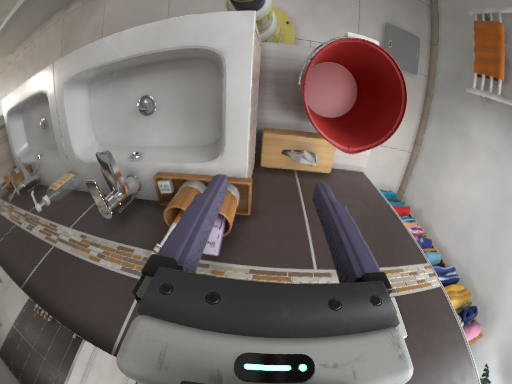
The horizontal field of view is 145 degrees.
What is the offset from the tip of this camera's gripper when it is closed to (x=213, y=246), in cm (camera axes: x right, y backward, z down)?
(-8.2, -15.3, 9.4)

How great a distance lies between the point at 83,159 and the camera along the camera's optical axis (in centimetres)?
45.6

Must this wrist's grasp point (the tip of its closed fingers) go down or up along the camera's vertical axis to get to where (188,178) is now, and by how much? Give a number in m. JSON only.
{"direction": "up", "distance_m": 0.026}

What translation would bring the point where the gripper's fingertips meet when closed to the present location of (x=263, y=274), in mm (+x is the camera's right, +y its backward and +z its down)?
(1, -169, 149)

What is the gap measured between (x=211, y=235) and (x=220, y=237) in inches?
0.63

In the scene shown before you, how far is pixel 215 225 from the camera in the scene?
0.356m

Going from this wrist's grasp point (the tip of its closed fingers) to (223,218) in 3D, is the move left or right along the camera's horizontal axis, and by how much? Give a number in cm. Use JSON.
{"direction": "left", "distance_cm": 7.4}

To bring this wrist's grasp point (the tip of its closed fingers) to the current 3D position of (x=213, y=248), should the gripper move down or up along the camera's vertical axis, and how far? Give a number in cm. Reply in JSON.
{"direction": "down", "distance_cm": 9.6}

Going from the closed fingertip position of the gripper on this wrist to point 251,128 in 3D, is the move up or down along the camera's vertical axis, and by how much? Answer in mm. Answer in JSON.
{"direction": "up", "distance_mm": 155}

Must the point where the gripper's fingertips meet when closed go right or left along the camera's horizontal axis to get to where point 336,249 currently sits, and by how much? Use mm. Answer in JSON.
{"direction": "right", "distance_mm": 32}

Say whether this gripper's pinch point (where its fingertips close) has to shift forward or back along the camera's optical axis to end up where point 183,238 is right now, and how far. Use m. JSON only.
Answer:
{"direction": "back", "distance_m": 0.078}

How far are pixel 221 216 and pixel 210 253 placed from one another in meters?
0.087

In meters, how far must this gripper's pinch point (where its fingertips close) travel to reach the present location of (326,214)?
0.057

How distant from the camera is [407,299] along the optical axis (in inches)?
10.58

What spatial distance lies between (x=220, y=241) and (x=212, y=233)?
0.021 metres

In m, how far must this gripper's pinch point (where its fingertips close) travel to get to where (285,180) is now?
0.489

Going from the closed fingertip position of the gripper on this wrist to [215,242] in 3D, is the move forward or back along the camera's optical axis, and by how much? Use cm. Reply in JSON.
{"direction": "forward", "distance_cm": 16.0}

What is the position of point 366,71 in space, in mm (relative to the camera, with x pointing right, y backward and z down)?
(335, -475, -365)

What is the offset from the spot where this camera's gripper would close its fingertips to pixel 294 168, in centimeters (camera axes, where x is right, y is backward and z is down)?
(12.2, -52.8, -7.8)

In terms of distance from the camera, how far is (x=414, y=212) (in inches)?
46.41
